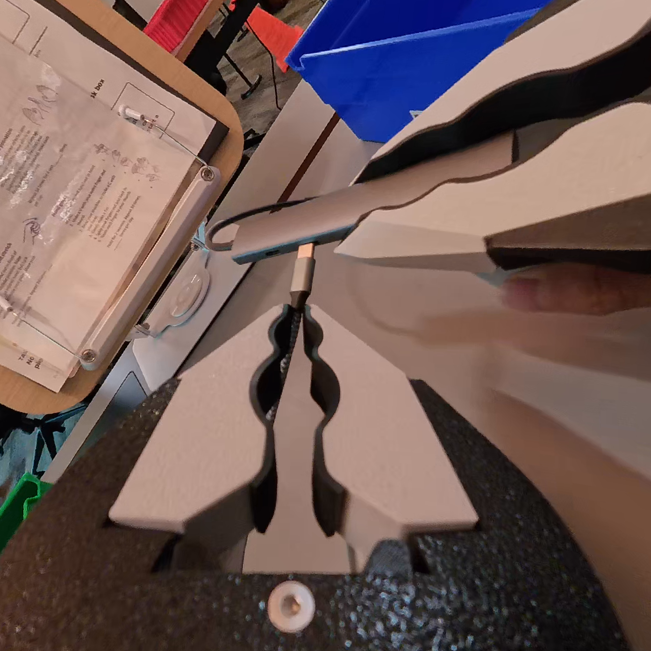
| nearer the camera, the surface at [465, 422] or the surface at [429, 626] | the surface at [429, 626] |
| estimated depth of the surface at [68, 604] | 5 cm |
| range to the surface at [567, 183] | 9 cm |
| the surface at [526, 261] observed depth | 10 cm |
